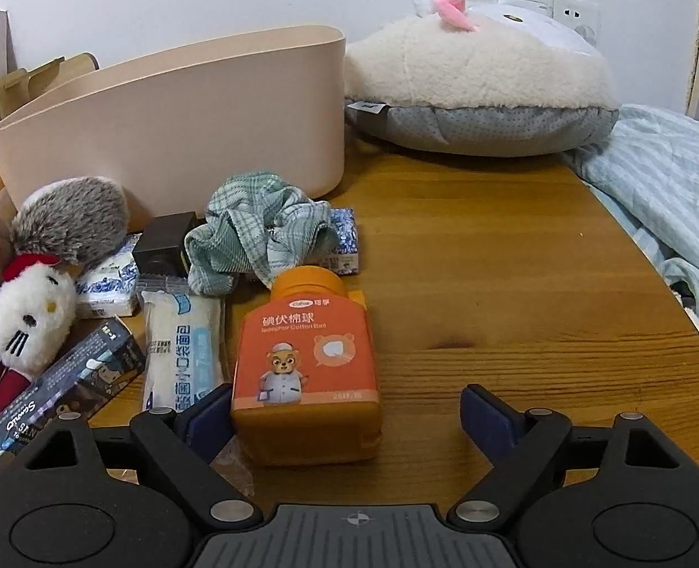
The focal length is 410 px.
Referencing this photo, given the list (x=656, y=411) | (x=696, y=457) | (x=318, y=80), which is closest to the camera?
(x=696, y=457)

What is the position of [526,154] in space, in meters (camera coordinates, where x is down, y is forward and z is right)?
(-0.112, 0.323, 0.152)

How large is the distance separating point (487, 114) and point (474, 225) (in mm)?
87

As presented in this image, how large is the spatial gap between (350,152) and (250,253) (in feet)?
0.726

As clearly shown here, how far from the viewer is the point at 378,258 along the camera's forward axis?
0.823 ft

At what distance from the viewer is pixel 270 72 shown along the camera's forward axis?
8.89 inches

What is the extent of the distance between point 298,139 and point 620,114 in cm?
43.9

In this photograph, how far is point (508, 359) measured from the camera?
0.185 m

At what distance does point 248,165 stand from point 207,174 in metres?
0.029

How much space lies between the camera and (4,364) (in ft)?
0.535

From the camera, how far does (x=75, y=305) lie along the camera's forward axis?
0.205 m

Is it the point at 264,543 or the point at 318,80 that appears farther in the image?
the point at 318,80

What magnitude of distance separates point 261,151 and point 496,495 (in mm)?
250

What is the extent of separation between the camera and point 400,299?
0.728 feet

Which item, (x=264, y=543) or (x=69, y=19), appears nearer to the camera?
(x=264, y=543)

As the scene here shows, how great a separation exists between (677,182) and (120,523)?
18.55 inches

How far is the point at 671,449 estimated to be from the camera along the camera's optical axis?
0.208 feet

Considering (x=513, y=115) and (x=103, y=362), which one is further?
(x=513, y=115)

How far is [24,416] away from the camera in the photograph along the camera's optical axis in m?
0.140

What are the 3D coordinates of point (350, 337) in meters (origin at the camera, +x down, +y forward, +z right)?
(0.020, 0.151, 0.000)

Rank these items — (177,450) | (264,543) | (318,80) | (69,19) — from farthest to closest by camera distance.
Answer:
(69,19) → (318,80) → (177,450) → (264,543)

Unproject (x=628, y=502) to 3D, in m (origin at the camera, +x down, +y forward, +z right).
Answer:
(0.036, 0.050, 0.046)

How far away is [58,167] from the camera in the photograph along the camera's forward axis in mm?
232
